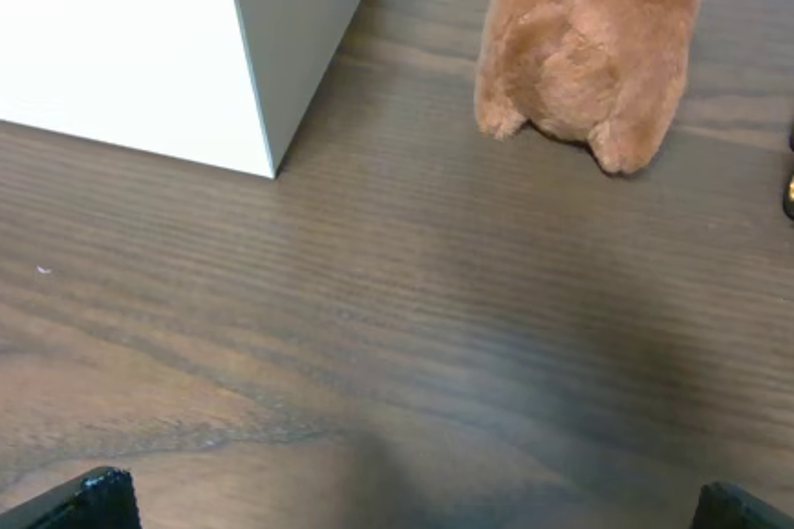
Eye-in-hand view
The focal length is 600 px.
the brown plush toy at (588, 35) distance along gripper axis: 0.17 metres
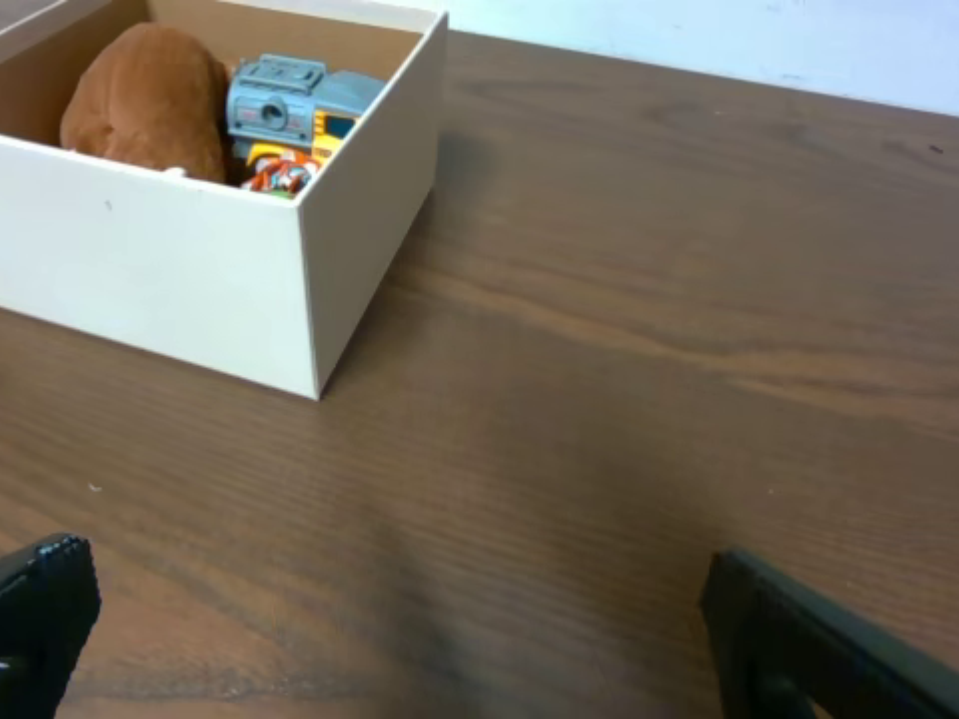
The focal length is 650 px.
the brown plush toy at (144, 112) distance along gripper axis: 0.26 metres
